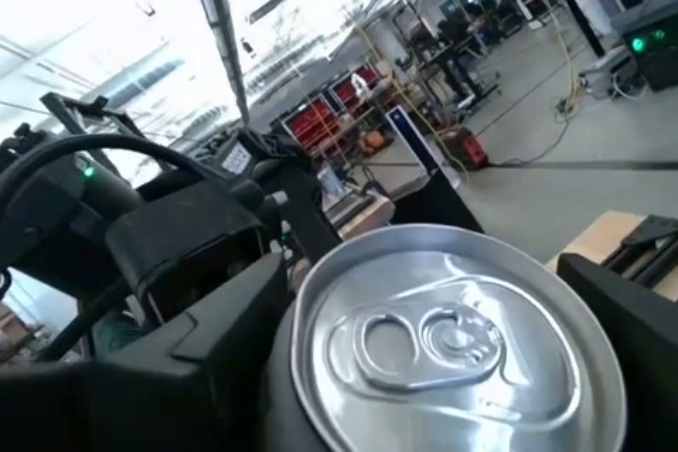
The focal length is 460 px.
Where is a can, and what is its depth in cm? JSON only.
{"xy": [452, 353], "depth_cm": 7.7}
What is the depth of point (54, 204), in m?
0.190
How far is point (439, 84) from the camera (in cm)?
530.1
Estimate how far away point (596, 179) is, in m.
2.651
